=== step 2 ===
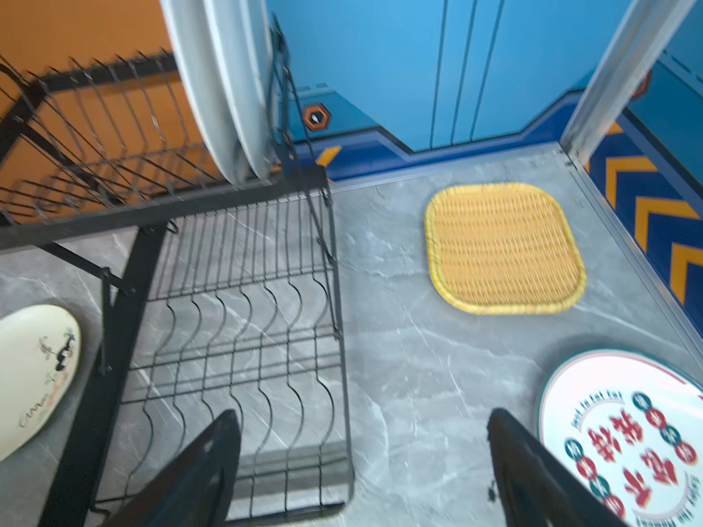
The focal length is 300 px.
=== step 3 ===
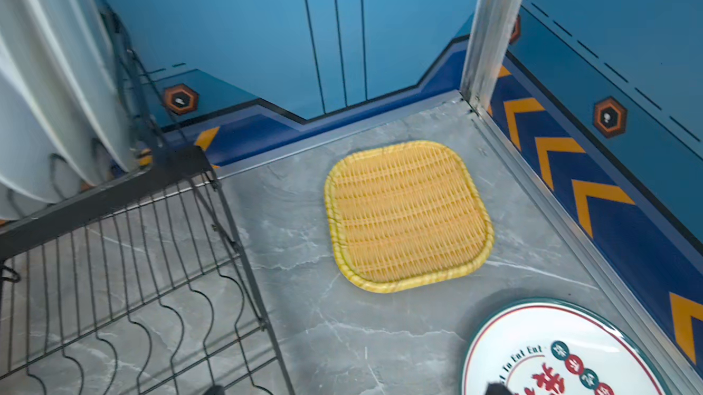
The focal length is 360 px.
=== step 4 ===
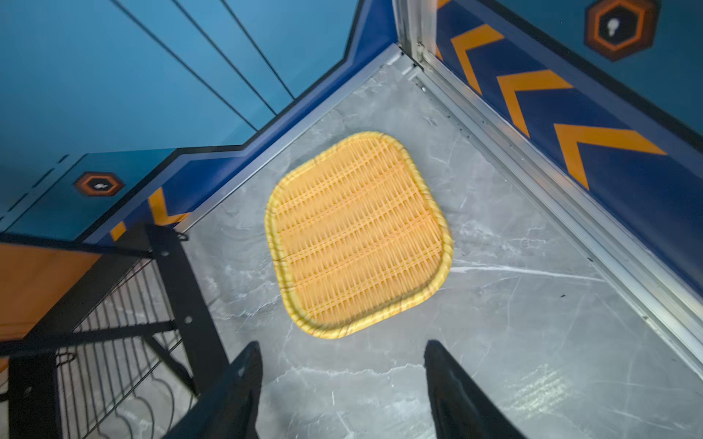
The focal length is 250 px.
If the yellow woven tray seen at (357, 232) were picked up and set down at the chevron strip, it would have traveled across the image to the right.
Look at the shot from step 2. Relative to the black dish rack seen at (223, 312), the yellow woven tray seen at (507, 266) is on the right in the image.
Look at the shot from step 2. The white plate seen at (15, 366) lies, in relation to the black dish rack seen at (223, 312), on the left side of it in the image.
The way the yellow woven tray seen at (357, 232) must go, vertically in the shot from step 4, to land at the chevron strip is up.
